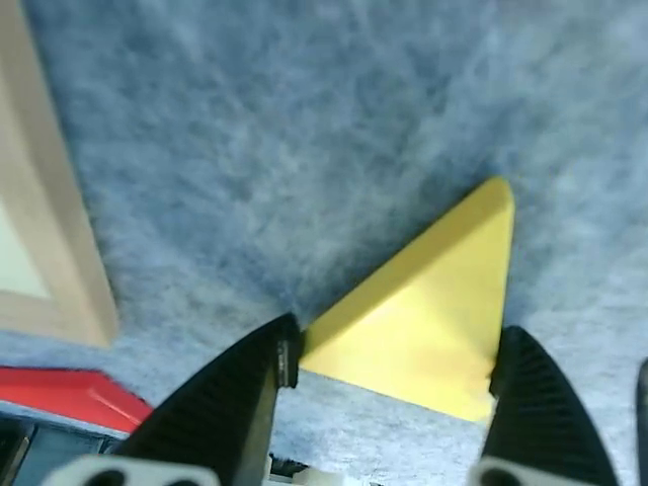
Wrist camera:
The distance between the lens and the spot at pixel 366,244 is 9.1 cm.
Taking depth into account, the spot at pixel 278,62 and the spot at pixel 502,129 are 3.3 cm apart.
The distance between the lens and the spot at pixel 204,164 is 7.9 cm.
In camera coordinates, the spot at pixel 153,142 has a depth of 7.7 cm.
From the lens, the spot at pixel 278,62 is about 6.3 cm away.
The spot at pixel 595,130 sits 6.5 cm from the camera.
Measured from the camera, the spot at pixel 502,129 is 6.7 cm away.
